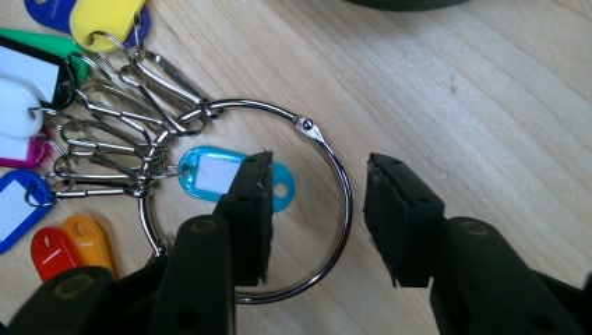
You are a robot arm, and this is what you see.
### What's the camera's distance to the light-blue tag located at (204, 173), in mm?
Around 126 millimetres.

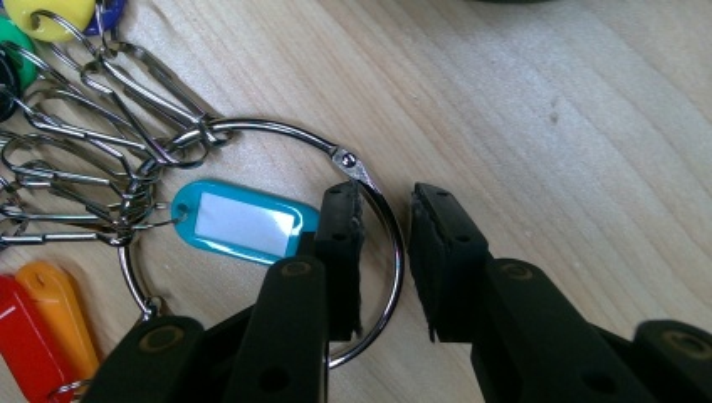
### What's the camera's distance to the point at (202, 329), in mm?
Around 59 millimetres.

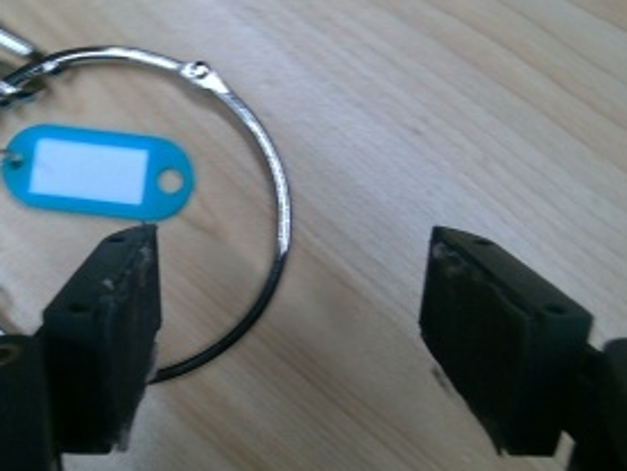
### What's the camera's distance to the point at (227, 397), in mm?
Around 123 millimetres.

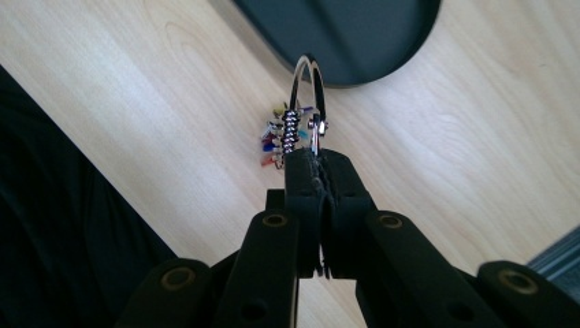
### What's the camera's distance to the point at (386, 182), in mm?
Around 289 millimetres.

